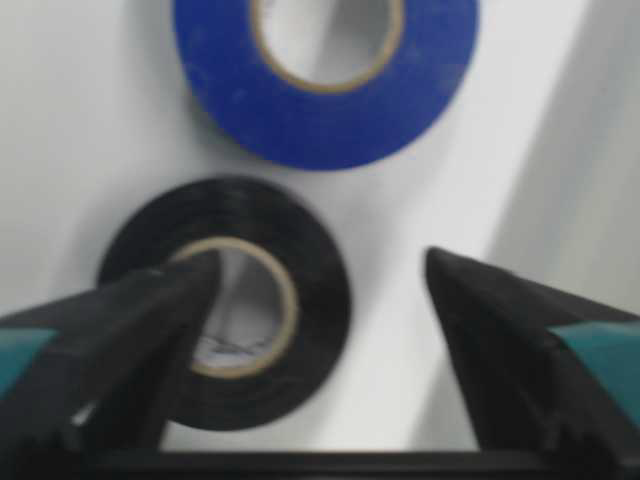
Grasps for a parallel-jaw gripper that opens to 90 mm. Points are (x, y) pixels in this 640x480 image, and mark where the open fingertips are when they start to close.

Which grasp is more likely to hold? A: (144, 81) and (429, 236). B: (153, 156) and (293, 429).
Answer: B

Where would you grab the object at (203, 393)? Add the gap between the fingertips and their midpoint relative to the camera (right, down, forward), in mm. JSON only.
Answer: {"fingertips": [[96, 203], [376, 355]], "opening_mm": 90, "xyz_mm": [-21, 13, 180]}

